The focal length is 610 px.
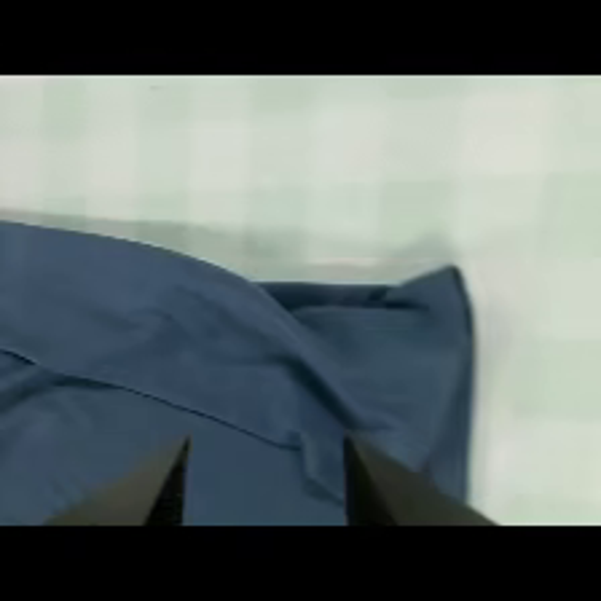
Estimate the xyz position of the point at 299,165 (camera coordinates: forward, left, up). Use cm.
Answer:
(33.9, -2.1, 9.3)

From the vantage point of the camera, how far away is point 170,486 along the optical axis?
6.57 inches

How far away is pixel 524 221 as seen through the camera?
297mm

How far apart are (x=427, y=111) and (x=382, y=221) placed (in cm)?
5.8

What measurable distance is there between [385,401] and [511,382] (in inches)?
2.55

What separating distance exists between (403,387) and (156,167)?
198 mm

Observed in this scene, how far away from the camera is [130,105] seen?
14.84 inches

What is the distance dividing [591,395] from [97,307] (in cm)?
27.1

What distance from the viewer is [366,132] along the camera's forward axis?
1.051ft

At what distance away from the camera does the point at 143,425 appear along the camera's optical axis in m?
0.36

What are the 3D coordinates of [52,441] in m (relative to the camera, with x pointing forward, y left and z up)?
(0.390, 0.132, -0.068)

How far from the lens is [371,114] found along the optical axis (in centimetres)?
31.8

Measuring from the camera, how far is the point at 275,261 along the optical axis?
355mm

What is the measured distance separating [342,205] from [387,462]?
195 millimetres

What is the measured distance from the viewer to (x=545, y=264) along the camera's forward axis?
0.30 meters

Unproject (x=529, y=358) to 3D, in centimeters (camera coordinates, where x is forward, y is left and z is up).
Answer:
(30.8, -13.4, -1.2)

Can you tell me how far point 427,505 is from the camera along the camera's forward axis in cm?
14.1

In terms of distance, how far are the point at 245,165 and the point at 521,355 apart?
18.2 cm
